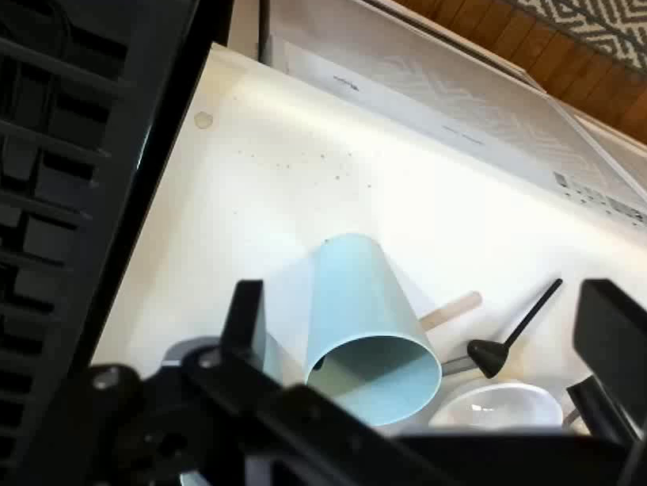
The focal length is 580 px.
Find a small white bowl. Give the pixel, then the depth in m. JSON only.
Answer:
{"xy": [498, 405], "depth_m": 0.598}

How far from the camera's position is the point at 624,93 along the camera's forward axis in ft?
4.72

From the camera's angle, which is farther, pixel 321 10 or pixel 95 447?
pixel 321 10

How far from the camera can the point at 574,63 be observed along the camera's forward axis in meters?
1.38

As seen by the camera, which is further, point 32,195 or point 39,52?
point 32,195

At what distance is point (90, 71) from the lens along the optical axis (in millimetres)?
333

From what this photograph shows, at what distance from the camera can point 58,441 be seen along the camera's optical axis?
9.1cm

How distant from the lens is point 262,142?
405 mm

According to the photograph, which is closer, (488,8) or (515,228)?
(515,228)

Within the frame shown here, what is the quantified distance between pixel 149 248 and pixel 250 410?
1.262ft

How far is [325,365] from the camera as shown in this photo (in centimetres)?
41.6

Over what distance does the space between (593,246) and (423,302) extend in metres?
0.15

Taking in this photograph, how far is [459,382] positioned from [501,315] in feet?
0.30

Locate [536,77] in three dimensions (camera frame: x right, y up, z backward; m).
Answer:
(0.508, 0.396, -1.390)

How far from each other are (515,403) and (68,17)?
51.6 centimetres

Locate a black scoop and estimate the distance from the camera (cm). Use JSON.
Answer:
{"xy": [489, 354], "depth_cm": 53.4}

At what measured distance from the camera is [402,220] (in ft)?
1.50

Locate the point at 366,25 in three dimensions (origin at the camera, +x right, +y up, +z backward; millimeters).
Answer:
(63, 323, -859)

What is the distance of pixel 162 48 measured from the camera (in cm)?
32.5
